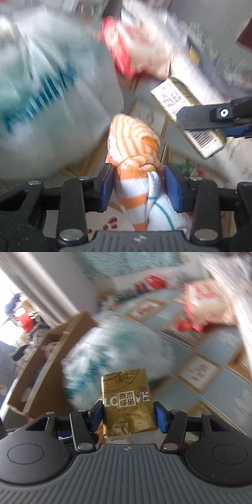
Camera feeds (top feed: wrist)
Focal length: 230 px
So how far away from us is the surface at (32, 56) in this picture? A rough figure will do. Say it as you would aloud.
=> Eight inches
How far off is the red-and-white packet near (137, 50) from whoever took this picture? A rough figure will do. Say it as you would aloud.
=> Seventeen inches
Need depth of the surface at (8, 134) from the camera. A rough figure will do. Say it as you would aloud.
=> Six inches
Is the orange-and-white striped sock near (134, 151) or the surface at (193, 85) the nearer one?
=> The orange-and-white striped sock near (134, 151)
